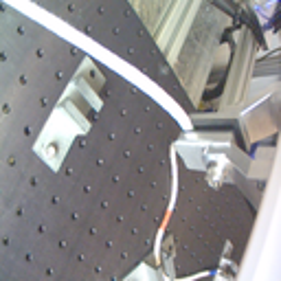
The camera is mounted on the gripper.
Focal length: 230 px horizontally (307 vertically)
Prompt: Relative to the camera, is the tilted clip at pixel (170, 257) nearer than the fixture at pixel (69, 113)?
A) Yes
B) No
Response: B

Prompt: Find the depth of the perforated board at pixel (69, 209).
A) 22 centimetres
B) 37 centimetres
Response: A

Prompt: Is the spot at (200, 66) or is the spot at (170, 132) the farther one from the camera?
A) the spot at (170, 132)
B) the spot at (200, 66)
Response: B

